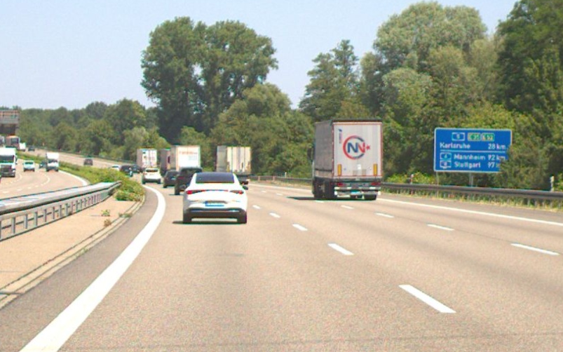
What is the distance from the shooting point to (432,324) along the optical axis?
76.6ft

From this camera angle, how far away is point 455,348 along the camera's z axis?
66.1 ft

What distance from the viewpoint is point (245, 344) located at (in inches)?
808

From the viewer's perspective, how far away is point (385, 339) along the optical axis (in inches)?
833
